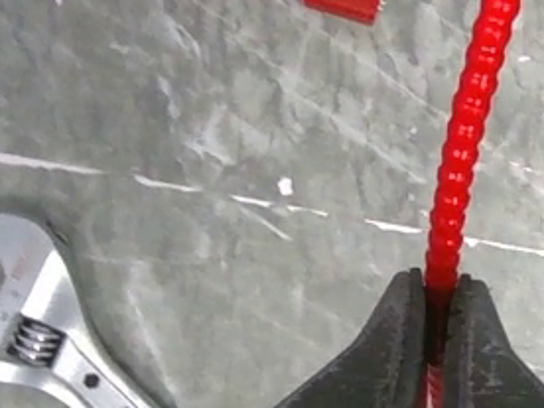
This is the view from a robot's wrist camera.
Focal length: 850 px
The camera sees the surface at (405,50) at a depth of 37 centimetres.
Relative to the camera, the surface at (166,40) sits at a depth of 38 centimetres.
The estimated depth of the surface at (87,188) from the camera is 39 centimetres.
Straight-line distance, the surface at (87,188) to the surface at (166,40): 7 centimetres.
The estimated distance from the surface at (405,50) to the surface at (202,269) is 13 centimetres.
The surface at (24,294) lies at roughly 38 centimetres from the camera.
